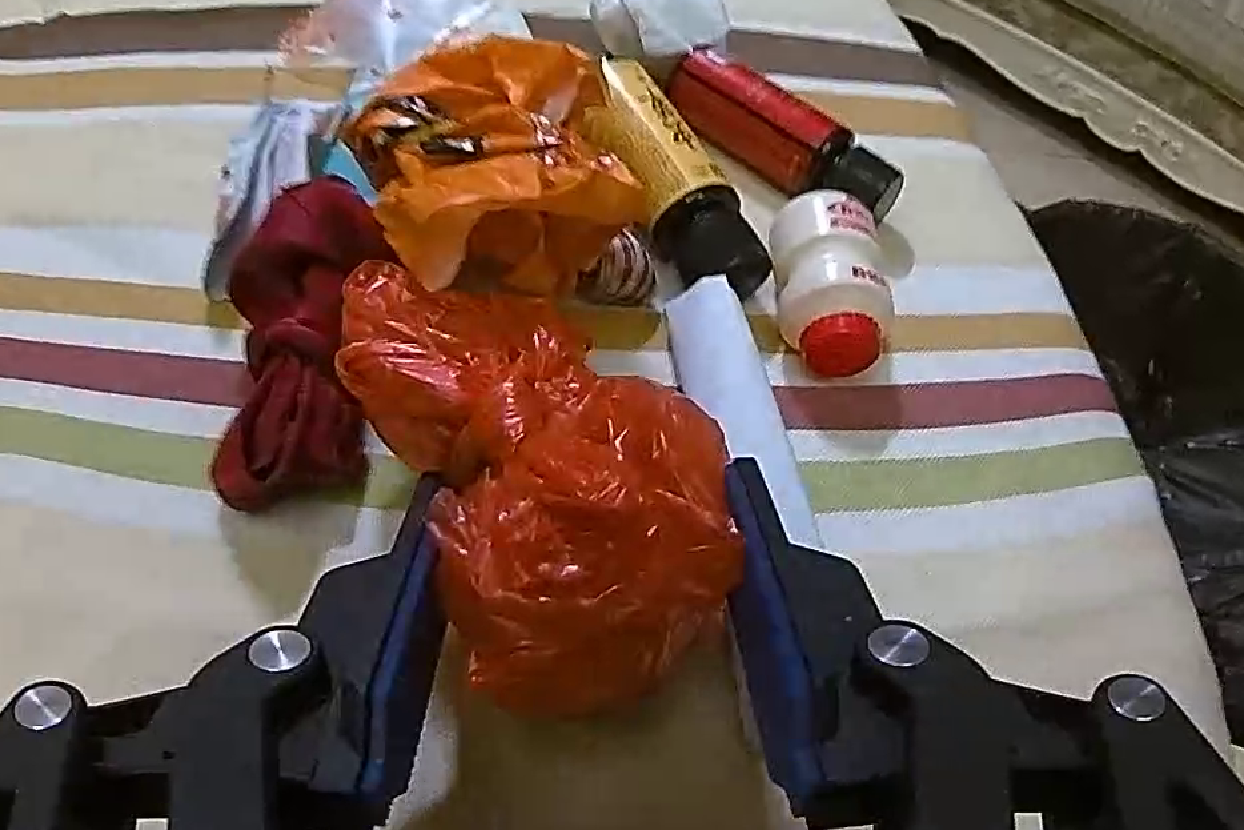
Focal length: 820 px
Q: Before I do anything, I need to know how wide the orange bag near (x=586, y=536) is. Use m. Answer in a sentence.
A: The orange bag near (x=586, y=536) is roughly 0.038 meters across.
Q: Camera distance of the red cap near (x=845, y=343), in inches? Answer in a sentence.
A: The red cap near (x=845, y=343) sits 6.4 inches from the camera.
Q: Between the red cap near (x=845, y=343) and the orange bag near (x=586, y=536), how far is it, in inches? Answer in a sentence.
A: Measured in 3D, the distance from the orange bag near (x=586, y=536) to the red cap near (x=845, y=343) is 3.4 inches.
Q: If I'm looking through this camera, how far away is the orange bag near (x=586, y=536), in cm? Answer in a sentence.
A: The camera is separated from the orange bag near (x=586, y=536) by 9.5 centimeters.
